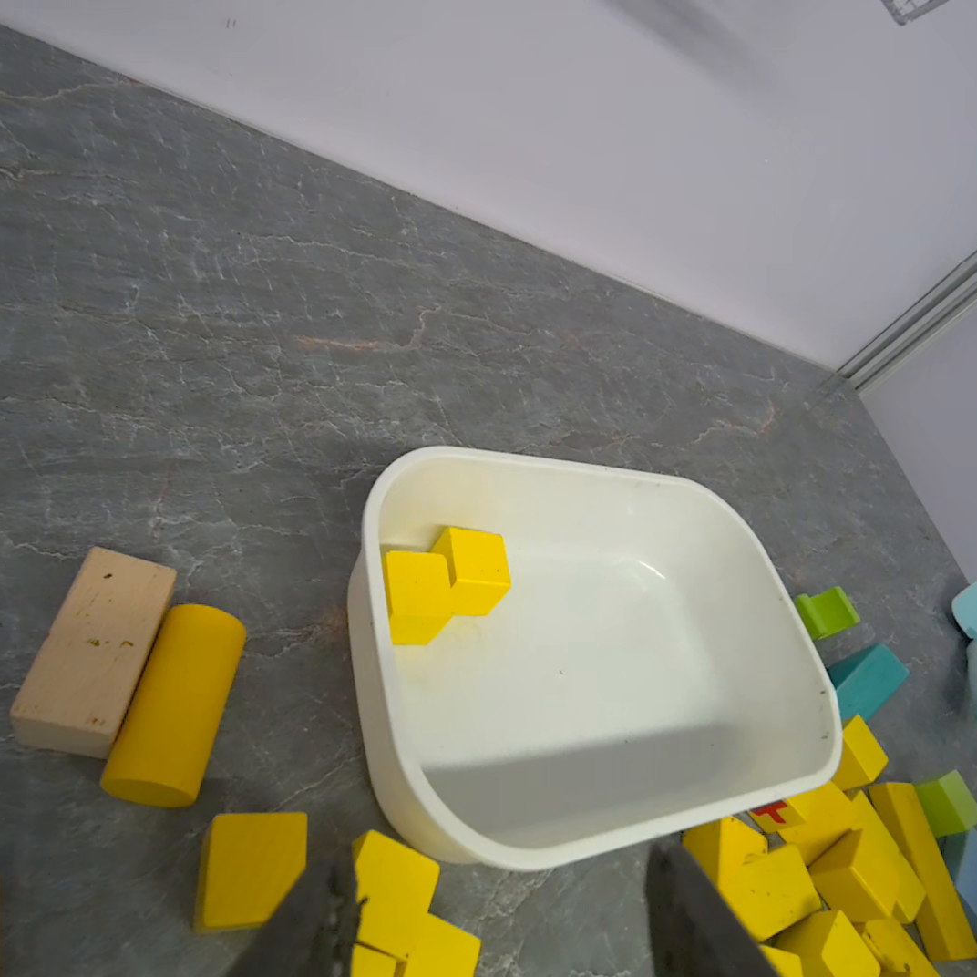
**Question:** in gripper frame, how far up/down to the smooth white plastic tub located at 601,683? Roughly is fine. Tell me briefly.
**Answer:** Go 13 cm down.

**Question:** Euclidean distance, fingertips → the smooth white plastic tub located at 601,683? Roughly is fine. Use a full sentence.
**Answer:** The distance from the fingertips to the smooth white plastic tub located at 601,683 is 25 cm.

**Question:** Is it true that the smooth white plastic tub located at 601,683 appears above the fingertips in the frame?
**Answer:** Yes.

